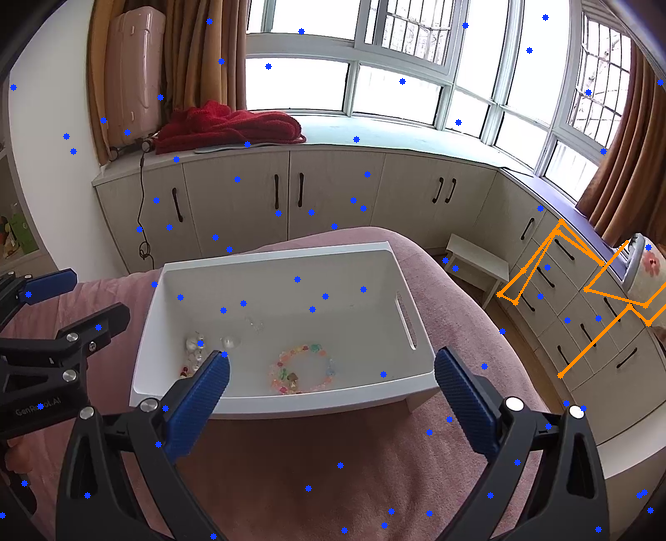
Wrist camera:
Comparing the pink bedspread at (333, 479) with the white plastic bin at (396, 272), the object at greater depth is the white plastic bin.
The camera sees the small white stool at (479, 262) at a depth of 106 cm.
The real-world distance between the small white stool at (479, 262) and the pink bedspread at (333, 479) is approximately 113 cm.
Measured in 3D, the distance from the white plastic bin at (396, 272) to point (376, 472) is 23 cm.
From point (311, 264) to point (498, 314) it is 126 cm.
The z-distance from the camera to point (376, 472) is 21 cm.
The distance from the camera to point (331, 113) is 124 cm.
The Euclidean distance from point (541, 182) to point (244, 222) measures 168 cm.
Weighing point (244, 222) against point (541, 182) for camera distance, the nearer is point (244, 222).
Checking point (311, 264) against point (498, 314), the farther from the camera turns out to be point (498, 314).
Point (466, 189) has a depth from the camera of 108 cm.
